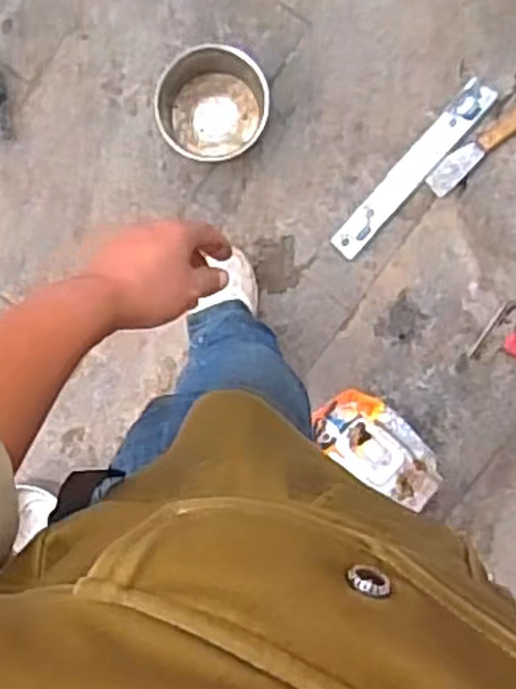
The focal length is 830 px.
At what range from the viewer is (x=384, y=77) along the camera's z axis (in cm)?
131.5

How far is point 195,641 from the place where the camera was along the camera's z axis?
16.5 centimetres

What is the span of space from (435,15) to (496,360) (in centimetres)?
52.9

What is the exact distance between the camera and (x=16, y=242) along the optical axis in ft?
4.24

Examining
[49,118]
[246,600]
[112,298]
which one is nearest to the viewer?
[246,600]

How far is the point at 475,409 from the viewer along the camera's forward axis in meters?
1.32

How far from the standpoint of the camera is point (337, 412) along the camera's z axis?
4.268ft

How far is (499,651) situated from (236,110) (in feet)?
3.92

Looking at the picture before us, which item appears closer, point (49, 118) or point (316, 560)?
point (316, 560)

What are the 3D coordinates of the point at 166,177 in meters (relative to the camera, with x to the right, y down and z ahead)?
(-0.146, -0.259, 1.301)

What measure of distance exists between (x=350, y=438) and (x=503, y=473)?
0.786ft

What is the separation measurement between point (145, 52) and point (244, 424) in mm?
949

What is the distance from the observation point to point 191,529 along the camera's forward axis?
0.20 meters

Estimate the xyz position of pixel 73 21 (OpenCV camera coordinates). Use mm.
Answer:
(-291, -502, 1301)

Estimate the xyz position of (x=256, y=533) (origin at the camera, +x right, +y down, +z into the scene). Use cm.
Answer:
(-0.1, 4.5, 19.6)

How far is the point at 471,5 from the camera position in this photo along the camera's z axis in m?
1.32

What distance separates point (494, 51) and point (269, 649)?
1.30m

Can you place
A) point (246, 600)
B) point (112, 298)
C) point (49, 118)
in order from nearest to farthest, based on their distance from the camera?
1. point (246, 600)
2. point (112, 298)
3. point (49, 118)

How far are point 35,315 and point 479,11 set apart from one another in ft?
3.63

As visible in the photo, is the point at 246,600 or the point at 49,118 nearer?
the point at 246,600

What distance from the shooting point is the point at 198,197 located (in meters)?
1.30

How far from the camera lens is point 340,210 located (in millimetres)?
1307
